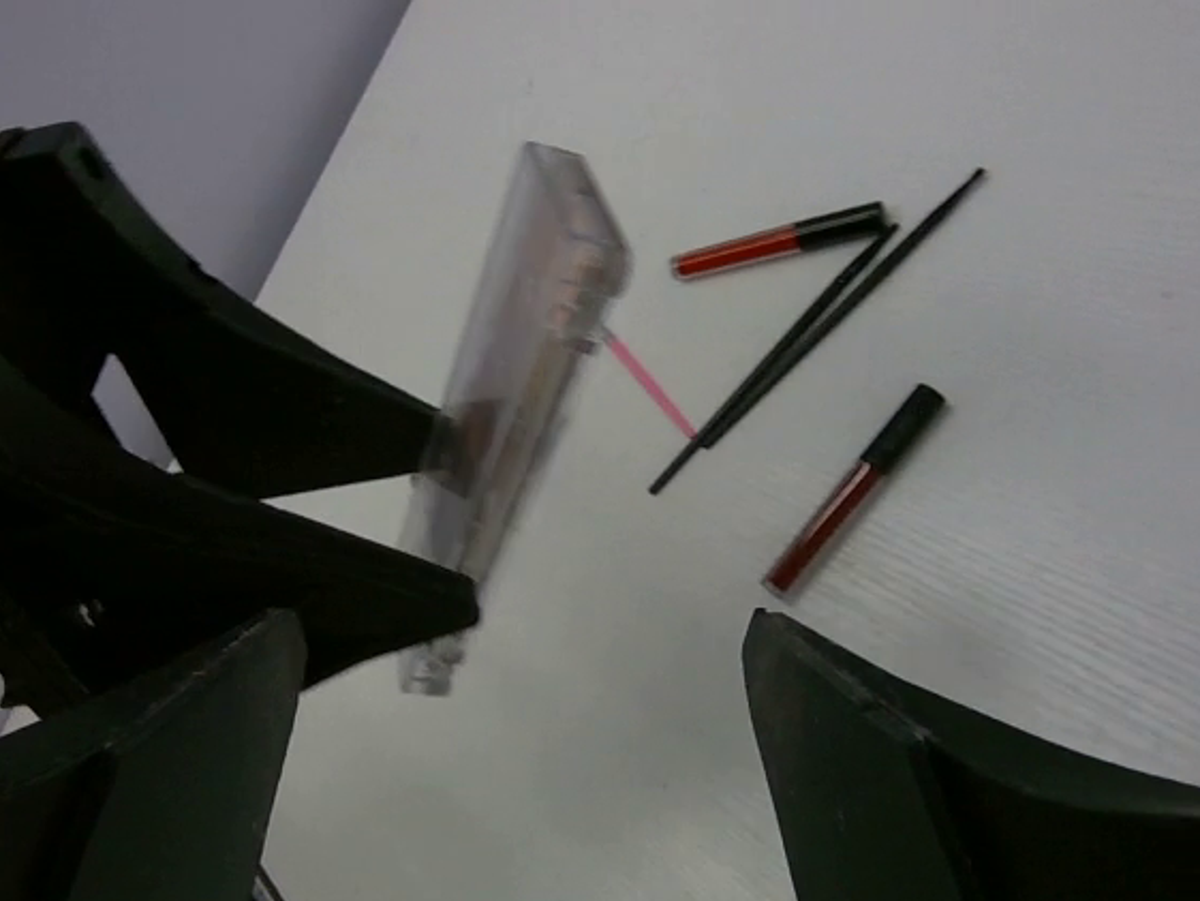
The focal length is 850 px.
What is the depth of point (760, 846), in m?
0.330
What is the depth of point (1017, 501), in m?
0.311
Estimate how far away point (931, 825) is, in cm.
8.0
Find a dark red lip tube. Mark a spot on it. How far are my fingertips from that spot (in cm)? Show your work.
Where the fingertips would meet: pixel (519, 628), depth ≈ 14.9 cm
Dark red lip tube: pixel (856, 223), depth ≈ 37.2 cm
Ahead = object depth − fingertip depth = 37.2 − 14.9 = 22.3 cm
Right of the fingertips ≈ 15.0 cm
Down from the fingertips ≈ -14.8 cm
Total distance = √(ahead² + right² + down²) = √(22.3² + 15.0² + (-14.8)²) = 30.7 cm
